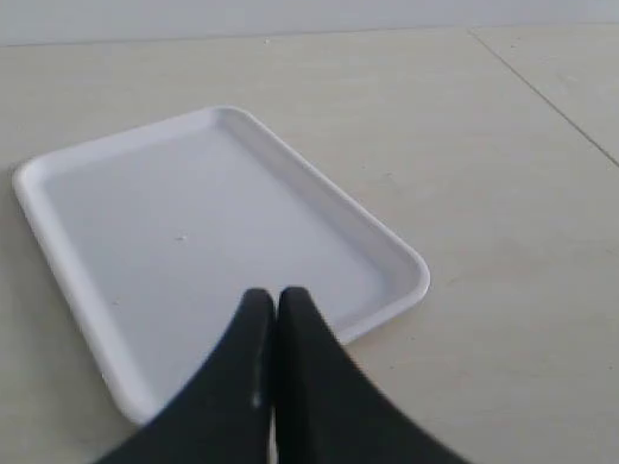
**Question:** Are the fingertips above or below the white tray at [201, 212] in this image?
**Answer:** The fingertips appear below the white tray at [201, 212] in the image.

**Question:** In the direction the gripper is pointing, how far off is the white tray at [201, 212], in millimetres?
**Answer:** Around 274 millimetres forward.

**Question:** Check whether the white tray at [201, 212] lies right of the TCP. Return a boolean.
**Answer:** false

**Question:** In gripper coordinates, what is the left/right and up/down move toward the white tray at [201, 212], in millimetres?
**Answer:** It's 51 millimetres left and 97 millimetres down.

